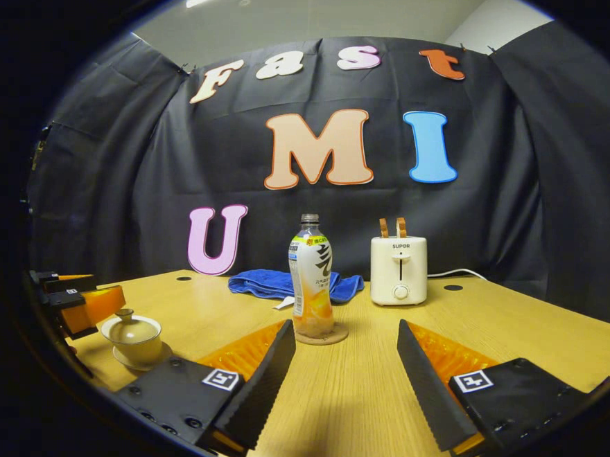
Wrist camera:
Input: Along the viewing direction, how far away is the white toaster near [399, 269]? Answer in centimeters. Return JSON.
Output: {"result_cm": 41.5}
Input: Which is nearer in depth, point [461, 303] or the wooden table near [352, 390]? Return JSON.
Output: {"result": "wooden table near [352, 390]"}
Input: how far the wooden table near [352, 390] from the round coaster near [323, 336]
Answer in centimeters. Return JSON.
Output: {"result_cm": 14.0}
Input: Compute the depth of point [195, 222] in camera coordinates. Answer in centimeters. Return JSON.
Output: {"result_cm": 83.2}
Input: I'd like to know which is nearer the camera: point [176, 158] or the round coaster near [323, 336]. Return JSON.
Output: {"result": "round coaster near [323, 336]"}
